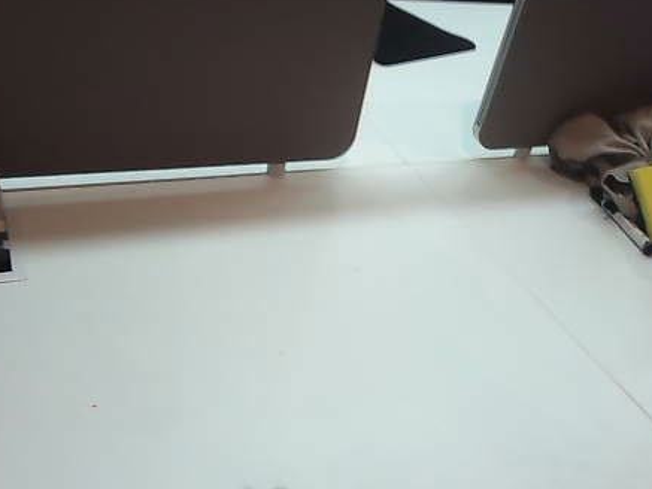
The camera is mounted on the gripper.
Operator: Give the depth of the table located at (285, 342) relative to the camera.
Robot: 62.3 centimetres
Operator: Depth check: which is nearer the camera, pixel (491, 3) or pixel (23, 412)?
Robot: pixel (23, 412)
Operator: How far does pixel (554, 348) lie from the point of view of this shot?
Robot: 68.2 centimetres
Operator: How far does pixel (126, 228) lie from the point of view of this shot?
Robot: 72.0 centimetres
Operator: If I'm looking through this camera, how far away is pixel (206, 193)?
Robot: 80.4 centimetres
